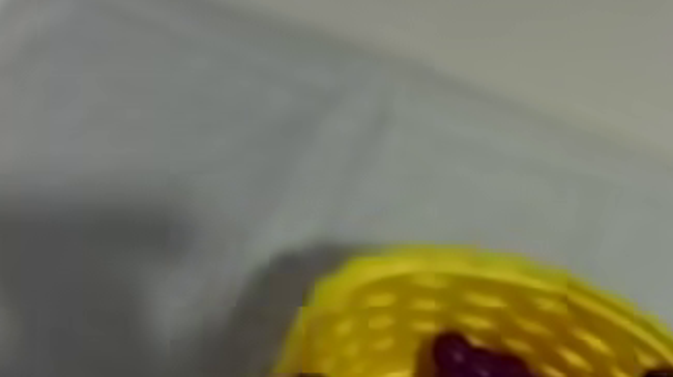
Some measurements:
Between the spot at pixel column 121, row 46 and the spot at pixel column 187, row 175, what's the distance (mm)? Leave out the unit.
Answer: 106
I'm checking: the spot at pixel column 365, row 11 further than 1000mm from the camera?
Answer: Nope.
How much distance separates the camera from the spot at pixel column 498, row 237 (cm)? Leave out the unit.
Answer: 44.3
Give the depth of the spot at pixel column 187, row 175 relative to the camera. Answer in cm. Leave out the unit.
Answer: 45.7
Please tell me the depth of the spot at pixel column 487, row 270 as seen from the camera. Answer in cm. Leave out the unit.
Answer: 35.3
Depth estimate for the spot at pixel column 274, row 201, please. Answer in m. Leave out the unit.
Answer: 0.449
